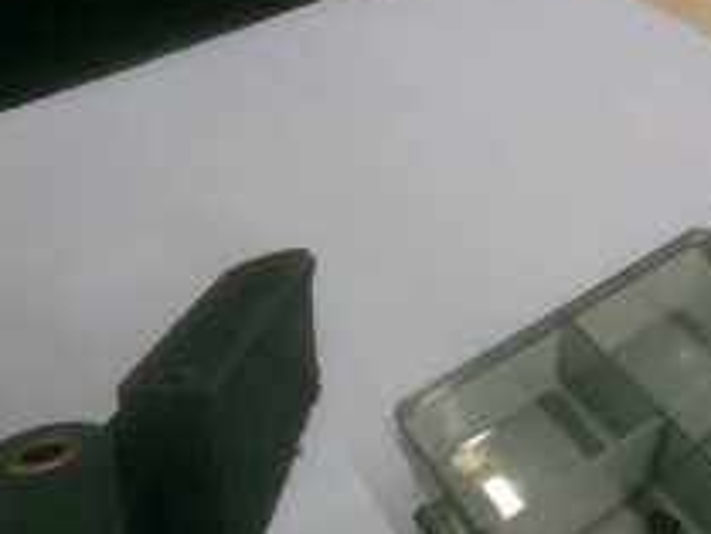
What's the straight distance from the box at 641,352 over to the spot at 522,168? 11.5 centimeters
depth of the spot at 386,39 43.1 centimeters
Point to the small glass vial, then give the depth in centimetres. I can't answer that: there isn't a small glass vial in the photo.
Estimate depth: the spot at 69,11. 71.5 centimeters
